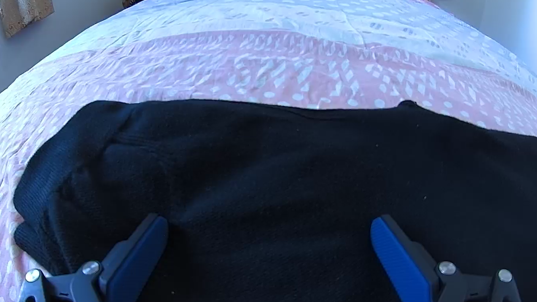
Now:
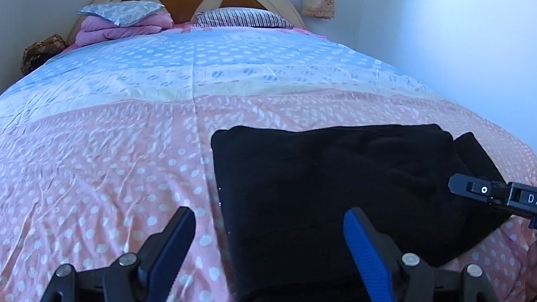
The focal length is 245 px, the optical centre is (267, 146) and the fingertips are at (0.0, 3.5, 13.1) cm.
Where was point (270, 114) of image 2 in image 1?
[461, 83]
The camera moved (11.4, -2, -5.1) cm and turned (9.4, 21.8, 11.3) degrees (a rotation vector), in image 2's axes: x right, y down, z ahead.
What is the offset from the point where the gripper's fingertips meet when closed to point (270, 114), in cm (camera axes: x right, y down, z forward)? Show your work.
In image 1: (461, 83)
Lens distortion: too large to triangulate
Depth ≈ 34.9 cm
Right of the camera = (x − centre x) × depth / focal length = (270 − 267) × 34.9 / 245 = 0.4 cm
Down from the camera = (y − centre y) × depth / focal length = (114 − 146) × 34.9 / 245 = -4.6 cm
From the fingertips = (right, down, depth) − fingertips = (0.4, -4.6, 34.9) − (0.0, 3.5, 13.1) = (0.4, -8.1, 21.8) cm
Between the fingers? no
